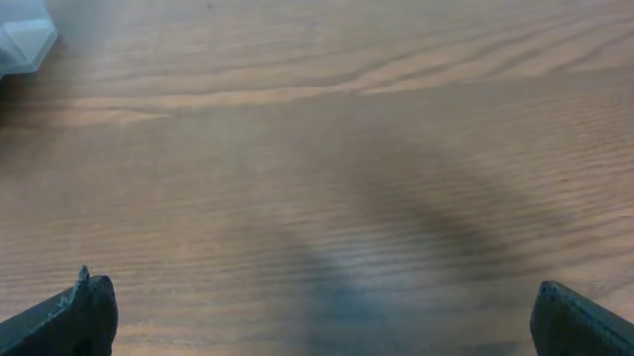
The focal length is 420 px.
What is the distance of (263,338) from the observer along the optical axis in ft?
0.69

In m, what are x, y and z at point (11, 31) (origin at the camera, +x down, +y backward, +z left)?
(-0.128, -0.363, 0.267)

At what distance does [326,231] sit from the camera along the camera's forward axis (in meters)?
0.24

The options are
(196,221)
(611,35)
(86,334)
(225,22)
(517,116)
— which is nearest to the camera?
(86,334)

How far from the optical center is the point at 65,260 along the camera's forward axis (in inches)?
9.75

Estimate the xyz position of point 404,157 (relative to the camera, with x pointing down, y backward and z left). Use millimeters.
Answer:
(-13, -270, -56)

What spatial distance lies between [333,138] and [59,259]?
18.1cm

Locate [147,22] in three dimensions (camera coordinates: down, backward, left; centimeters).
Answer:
(-14.8, -39.6, 16.1)

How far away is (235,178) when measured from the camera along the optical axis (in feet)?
0.89

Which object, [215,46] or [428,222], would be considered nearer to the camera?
[428,222]

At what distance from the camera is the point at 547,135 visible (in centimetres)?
26.9

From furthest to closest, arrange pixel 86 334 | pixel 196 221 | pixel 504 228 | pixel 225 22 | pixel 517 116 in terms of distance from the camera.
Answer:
pixel 225 22
pixel 517 116
pixel 196 221
pixel 504 228
pixel 86 334

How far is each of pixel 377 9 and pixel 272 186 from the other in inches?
8.16

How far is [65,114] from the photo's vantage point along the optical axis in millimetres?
325

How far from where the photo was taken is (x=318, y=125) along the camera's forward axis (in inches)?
11.55

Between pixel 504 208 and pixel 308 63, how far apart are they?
7.28 inches

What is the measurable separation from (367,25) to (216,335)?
27.4 cm

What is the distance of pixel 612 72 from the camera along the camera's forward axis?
299 millimetres

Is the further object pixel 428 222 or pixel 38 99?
pixel 38 99

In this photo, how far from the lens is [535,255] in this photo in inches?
8.75

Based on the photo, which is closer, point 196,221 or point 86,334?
point 86,334

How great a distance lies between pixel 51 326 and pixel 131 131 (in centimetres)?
25.5

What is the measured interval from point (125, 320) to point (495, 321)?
186mm
